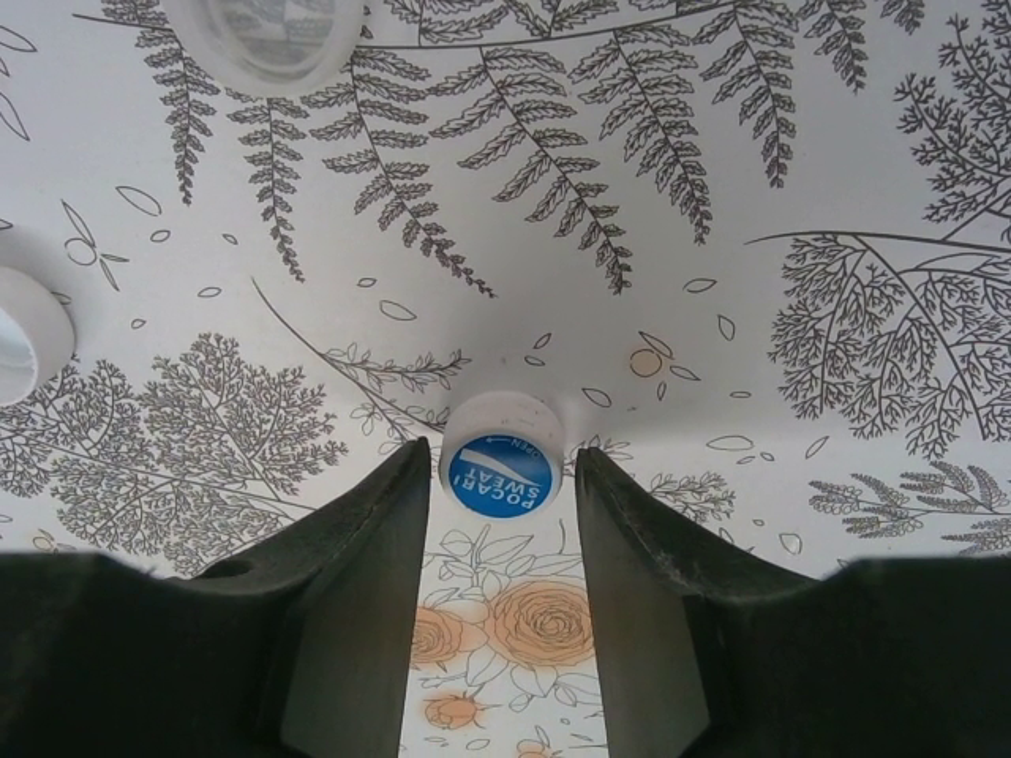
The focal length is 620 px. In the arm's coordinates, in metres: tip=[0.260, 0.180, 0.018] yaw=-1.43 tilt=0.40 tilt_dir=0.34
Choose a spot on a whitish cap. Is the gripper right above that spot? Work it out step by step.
Whitish cap: pixel (501, 468)
Spot straight below the gripper: (501, 456)
Gap right in the image ≈ 0.002 m
Gap up in the image ≈ 0.005 m
Image right, in the arm's axes = (cos(yaw), sin(yaw)) = (cos(-1.43), sin(-1.43)) = (0.140, -0.990)
Image up, in the arm's axes = (-sin(yaw), cos(yaw)) = (0.990, 0.140)
Move = gap right * image right + gap up * image up = 0.002 * (0.140, -0.990) + 0.005 * (0.990, 0.140) = (0.005, -0.001) m
Target = tip + move = (0.260, 0.180) + (0.005, -0.001) = (0.265, 0.179) m
Distance to move = sqrt(0.005^2 + (-0.001)^2) = 0.005 m
Lined up (within 0.02 m)? 0.005 < 0.02, so yes
